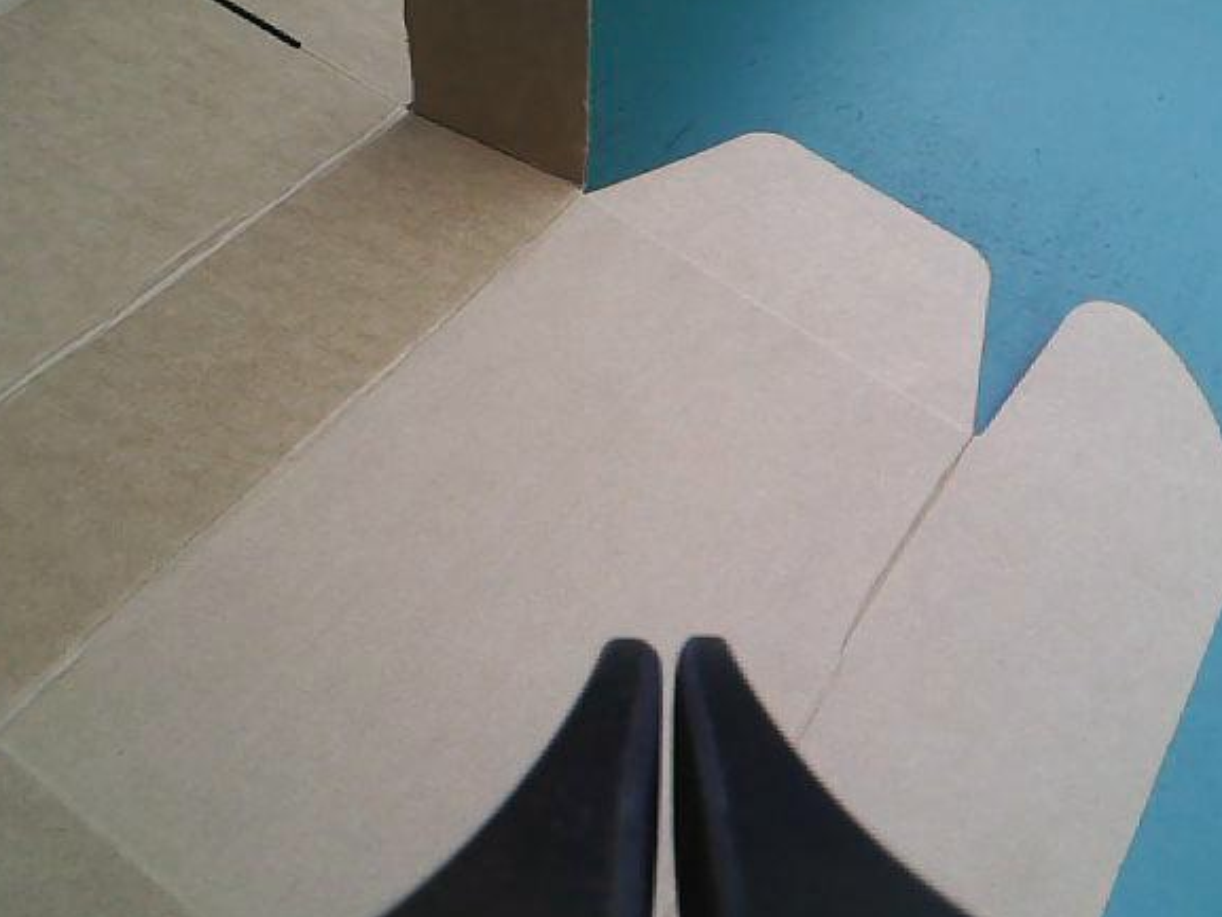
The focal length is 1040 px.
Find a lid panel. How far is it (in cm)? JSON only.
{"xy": [613, 466], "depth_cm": 36.6}
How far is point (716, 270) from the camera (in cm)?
42.7
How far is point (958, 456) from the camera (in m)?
0.390
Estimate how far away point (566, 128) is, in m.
0.427
